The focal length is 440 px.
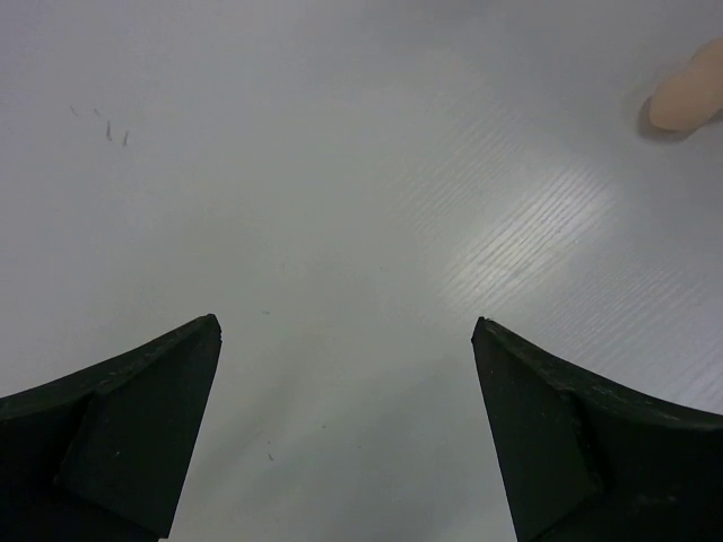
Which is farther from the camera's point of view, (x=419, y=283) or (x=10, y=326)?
(x=10, y=326)

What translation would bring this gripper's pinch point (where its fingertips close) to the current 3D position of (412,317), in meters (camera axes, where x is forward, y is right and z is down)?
(0.132, 0.037, 0.011)

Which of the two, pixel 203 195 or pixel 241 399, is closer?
pixel 241 399

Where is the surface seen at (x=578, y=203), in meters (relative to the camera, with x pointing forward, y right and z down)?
(0.274, 0.133, -0.042)

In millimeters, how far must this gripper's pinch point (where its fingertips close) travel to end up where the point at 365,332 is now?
138

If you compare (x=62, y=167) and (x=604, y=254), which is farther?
(x=62, y=167)

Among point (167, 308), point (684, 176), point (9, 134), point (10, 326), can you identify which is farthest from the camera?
point (9, 134)

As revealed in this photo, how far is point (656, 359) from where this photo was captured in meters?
0.253

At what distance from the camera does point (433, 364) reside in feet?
0.901

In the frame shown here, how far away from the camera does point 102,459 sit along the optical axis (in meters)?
0.084

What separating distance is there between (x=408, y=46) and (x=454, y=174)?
0.101 meters

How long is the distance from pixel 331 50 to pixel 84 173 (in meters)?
0.213

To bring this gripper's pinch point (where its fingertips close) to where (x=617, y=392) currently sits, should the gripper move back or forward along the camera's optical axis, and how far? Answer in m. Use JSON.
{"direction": "back", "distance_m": 0.064}

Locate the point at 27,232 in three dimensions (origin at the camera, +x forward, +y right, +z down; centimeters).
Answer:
(34.3, -26.4, -3.1)

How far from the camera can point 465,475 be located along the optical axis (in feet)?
0.859

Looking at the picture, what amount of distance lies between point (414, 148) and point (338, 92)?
0.231ft

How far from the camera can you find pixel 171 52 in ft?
1.130

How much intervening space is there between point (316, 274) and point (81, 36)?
28.9 centimetres

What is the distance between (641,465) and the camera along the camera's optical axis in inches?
2.38

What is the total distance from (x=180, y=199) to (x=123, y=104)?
0.321ft

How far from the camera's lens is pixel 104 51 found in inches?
14.00

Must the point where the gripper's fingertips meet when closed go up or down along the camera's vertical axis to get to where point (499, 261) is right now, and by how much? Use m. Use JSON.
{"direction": "up", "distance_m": 0.025}

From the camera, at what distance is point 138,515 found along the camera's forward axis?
0.319 feet

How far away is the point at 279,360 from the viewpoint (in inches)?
11.50

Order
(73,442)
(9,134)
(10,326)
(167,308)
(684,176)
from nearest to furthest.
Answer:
1. (73,442)
2. (684,176)
3. (167,308)
4. (10,326)
5. (9,134)

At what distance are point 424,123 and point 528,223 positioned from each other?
0.315 feet

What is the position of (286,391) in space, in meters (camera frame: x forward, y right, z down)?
(0.288, -0.052, 0.078)
